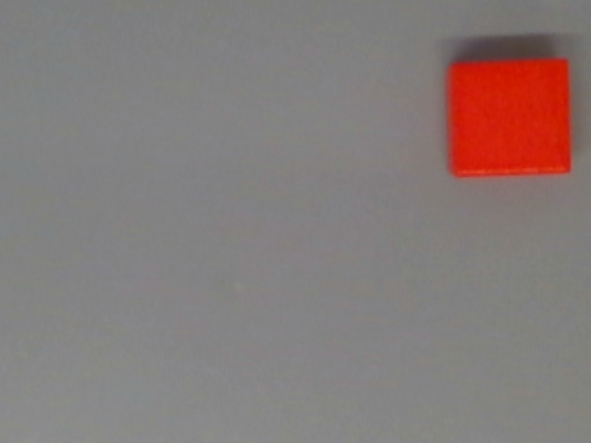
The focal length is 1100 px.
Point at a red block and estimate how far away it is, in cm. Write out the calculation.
Location: (510, 116)
Endpoints: (447, 120), (570, 115)
Apparent size = sqrt((570 - 447)^2 + (120 - 115)^2) = 123 px
Actual size: about 4.7 cm
Depth = focal length * actual size / apparent size = 1100 * 4.7 / 123 = 42.0 cm
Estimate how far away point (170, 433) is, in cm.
44.4
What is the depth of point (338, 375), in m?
0.44
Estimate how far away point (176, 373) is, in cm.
44.5
